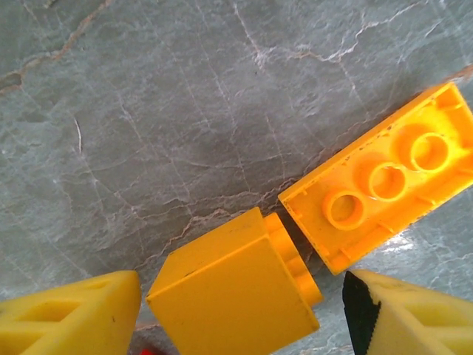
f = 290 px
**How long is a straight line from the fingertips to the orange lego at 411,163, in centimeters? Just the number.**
6.9

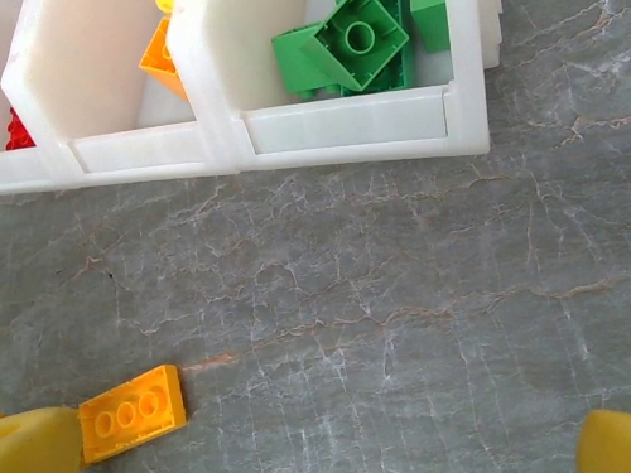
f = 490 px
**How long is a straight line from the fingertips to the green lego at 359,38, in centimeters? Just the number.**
17.5

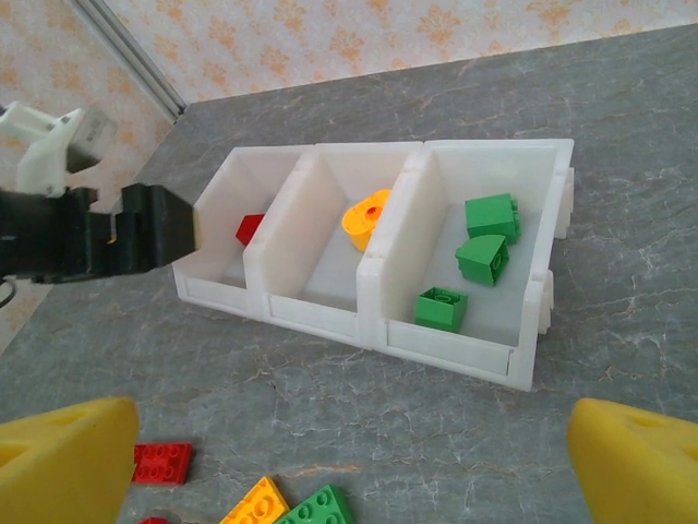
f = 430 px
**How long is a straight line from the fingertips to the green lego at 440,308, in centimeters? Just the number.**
24.5

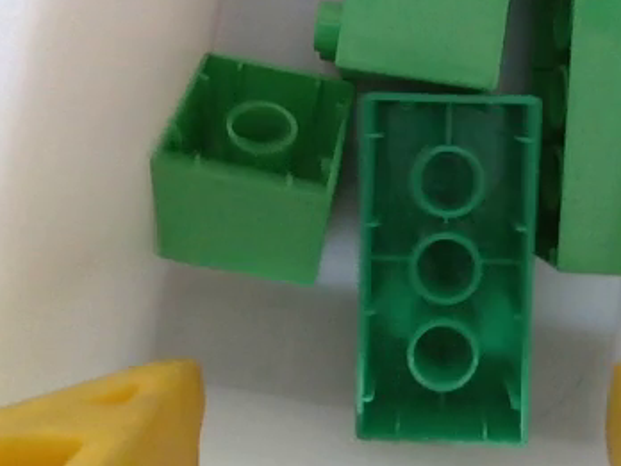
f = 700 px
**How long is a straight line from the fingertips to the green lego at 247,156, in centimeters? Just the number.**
5.4

